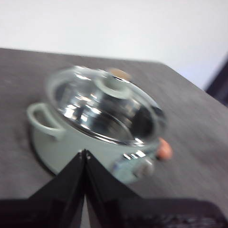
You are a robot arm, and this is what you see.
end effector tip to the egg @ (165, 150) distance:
43.7 centimeters
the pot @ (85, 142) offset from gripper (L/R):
0.2 centimeters right
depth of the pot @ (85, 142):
32.0 centimeters
